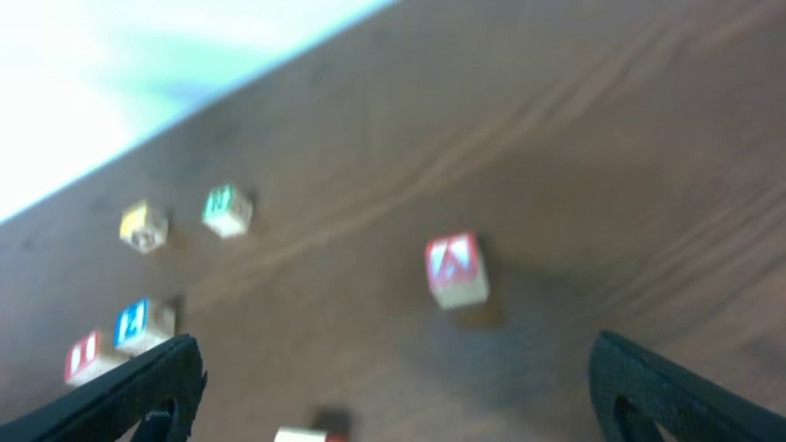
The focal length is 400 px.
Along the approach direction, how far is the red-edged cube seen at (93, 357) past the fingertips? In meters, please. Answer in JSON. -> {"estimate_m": 0.158}
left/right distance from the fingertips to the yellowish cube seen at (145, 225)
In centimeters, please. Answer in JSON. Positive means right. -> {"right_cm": -24.3}
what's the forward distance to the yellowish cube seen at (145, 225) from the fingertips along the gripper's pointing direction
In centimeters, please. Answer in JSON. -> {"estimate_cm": 27.9}
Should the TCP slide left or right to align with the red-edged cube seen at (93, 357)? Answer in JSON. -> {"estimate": "left"}
